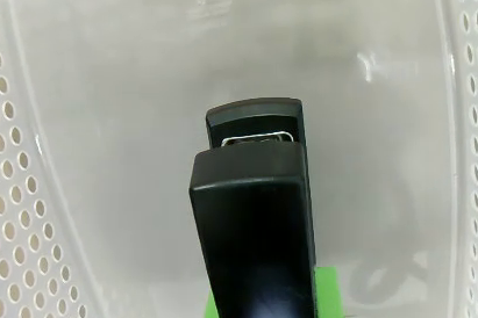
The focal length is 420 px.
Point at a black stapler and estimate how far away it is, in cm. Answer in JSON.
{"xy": [255, 295], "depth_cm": 10.6}
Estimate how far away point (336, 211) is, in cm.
17.8
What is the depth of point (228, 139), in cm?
13.2
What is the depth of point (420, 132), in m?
0.161
